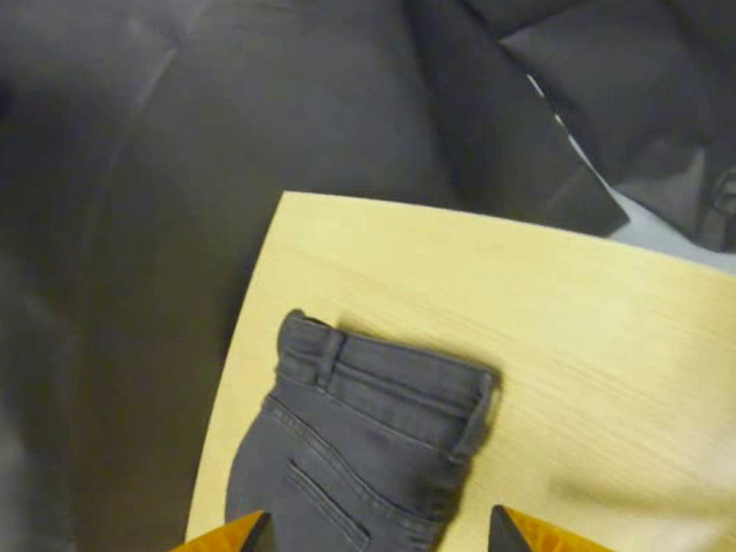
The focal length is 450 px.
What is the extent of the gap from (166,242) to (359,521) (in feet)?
1.29

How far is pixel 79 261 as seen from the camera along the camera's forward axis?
39.8 cm

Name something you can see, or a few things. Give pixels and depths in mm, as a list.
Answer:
- pale wooden table (725, 384): 126 mm
- jeans (353, 480): 247 mm

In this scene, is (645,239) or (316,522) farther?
(645,239)

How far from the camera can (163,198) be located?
450 mm

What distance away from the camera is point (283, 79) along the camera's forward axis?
0.46 m

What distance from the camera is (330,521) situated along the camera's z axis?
0.25 m

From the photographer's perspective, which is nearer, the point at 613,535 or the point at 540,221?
the point at 613,535

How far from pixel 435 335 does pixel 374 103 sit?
36.7 cm

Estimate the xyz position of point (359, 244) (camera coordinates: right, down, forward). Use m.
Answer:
(-0.007, -0.030, 0.363)

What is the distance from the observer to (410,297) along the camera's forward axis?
11.49 inches

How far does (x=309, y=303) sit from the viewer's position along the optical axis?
0.40 metres

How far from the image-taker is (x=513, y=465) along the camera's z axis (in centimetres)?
19.0

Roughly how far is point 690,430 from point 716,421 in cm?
1.2

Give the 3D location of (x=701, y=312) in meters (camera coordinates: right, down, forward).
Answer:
(0.139, 0.011, 0.144)

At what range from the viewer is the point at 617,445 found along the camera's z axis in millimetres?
154

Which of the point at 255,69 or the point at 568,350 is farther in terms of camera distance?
the point at 255,69

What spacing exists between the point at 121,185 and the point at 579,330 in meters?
0.45
